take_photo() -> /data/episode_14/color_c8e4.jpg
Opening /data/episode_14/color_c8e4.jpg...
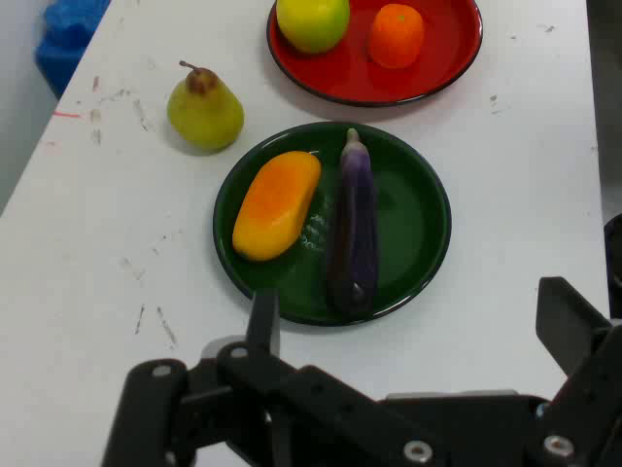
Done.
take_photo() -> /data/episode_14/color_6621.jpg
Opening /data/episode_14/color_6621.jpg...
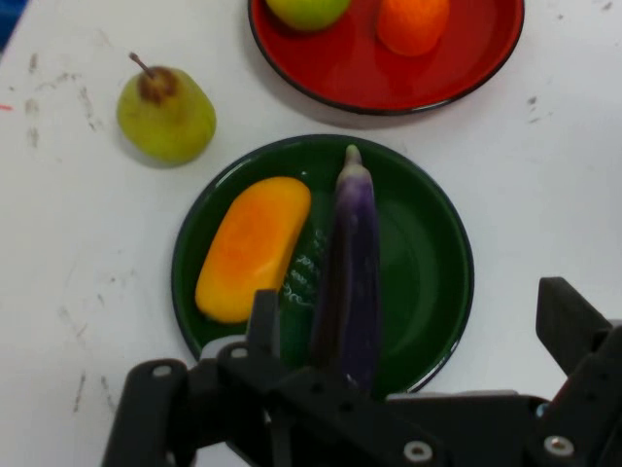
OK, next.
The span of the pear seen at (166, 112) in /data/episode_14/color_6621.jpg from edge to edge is 77 millimeters.
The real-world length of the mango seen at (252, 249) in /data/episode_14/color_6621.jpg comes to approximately 118 millimeters.
